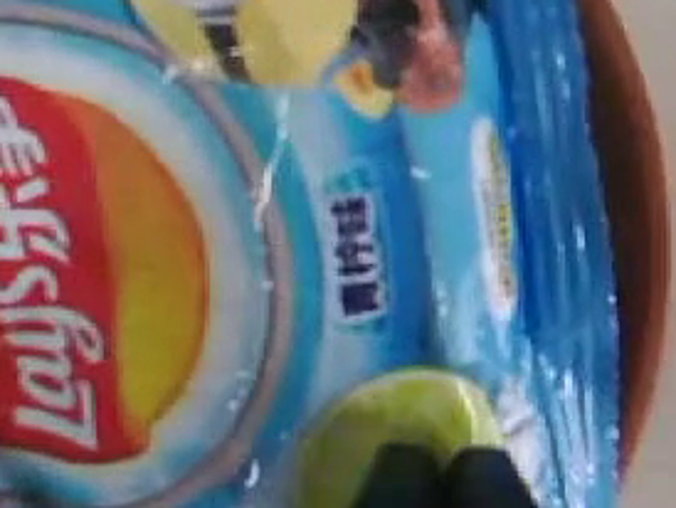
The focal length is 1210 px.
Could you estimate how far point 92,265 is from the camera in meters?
0.119

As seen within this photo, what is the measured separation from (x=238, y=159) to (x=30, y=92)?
0.020 meters

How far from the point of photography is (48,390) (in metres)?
0.121

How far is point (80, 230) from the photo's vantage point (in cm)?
11.9

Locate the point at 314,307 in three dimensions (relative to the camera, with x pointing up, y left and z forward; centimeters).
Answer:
(-0.5, 0.2, 12.1)

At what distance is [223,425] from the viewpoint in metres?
0.122

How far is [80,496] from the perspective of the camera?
123mm

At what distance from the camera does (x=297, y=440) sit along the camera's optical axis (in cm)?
12.3

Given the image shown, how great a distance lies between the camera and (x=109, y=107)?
0.118 m

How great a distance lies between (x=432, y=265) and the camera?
0.121 m

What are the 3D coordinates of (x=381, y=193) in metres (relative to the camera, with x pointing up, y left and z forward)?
(0.006, -0.004, 0.119)

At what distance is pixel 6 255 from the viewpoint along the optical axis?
11.9cm

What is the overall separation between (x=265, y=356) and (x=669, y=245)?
2.72 inches

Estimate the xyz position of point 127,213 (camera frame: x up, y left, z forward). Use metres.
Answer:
(0.004, 0.020, 0.119)
